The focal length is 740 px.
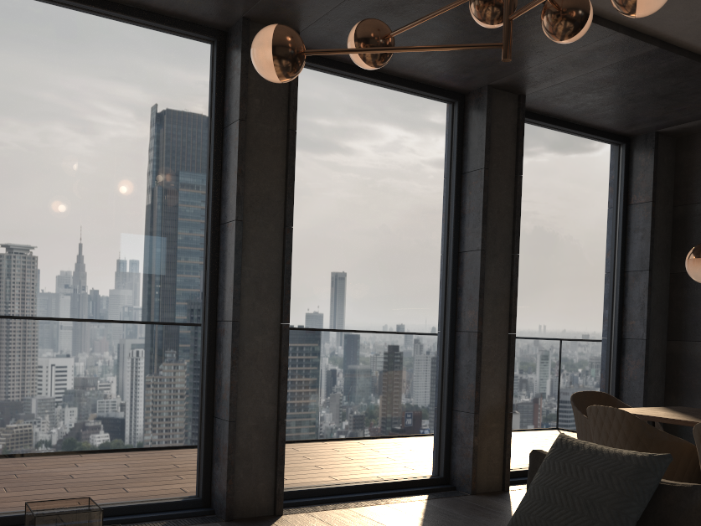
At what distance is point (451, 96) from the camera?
5.71 meters

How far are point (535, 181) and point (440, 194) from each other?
1.00 metres

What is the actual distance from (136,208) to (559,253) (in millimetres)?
3544

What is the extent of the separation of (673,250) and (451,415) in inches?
106

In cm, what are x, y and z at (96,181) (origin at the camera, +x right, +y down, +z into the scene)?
(-146, -46, 437)

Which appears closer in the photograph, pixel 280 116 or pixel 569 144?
pixel 280 116

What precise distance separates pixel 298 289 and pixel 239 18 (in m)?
1.69

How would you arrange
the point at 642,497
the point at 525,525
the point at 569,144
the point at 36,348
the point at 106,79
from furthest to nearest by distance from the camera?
the point at 569,144, the point at 106,79, the point at 36,348, the point at 525,525, the point at 642,497

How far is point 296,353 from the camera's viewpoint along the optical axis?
4949 mm

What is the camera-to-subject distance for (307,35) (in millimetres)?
4831

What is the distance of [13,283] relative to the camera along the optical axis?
13.4 ft

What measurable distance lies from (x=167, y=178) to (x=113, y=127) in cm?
41

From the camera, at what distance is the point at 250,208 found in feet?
15.0

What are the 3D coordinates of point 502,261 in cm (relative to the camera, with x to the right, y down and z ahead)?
(115, -1, 559)

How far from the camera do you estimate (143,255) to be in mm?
4478

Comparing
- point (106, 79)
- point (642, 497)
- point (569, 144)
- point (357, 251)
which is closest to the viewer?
point (642, 497)

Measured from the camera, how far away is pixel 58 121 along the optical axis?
169 inches

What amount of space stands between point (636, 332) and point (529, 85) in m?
2.43

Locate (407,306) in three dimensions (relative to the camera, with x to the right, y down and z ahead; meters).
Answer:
(0.42, 0.32, 5.44)

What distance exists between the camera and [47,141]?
4251mm

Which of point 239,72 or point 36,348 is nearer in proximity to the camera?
point 36,348

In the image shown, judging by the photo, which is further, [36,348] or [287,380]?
[287,380]

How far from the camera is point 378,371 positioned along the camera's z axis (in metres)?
5.28
